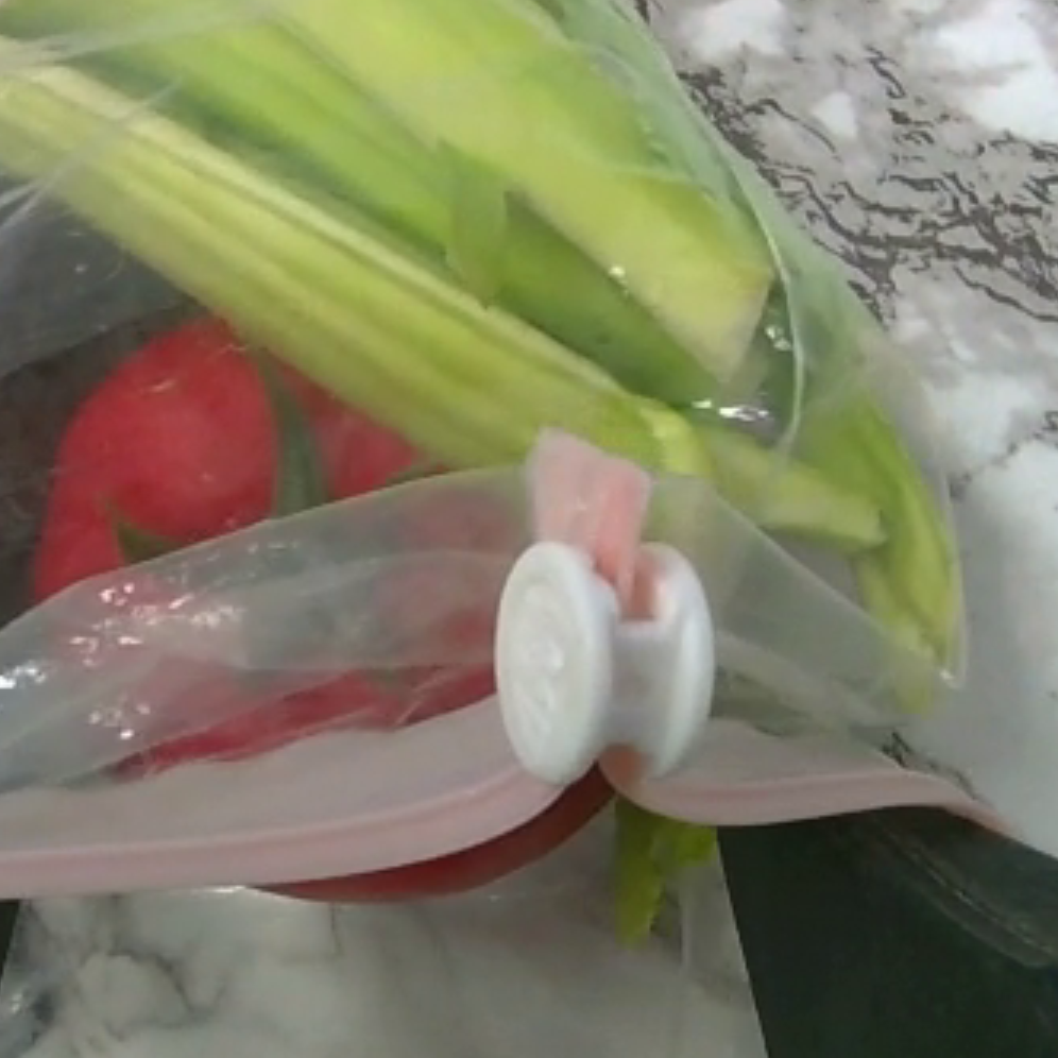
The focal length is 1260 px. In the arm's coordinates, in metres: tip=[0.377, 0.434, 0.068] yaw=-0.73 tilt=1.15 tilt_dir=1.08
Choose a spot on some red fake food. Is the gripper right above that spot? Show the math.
Red fake food: at (202, 441)
Where the gripper would land: (368, 733)
Gap right in the image ≈ -0.006 m
Gap up in the image ≈ 0.031 m
Image right, in the arm's axes = (cos(yaw), sin(yaw)) = (cos(-0.73), sin(-0.73)) = (0.745, -0.667)
Image up, in the arm's axes = (-sin(yaw), cos(yaw)) = (0.667, 0.745)
Move = gap right × image right + gap up × image up = -0.006 × (0.745, -0.667) + 0.031 × (0.667, 0.745) = (0.016, 0.027) m
New position = tip + move = (0.377, 0.434) + (0.016, 0.027) = (0.393, 0.461) m
Distance to move = √(0.016² + 0.027²) = 0.031 m
Lined up (within 0.02 m)? 0.031 ≥ 0.02, so no
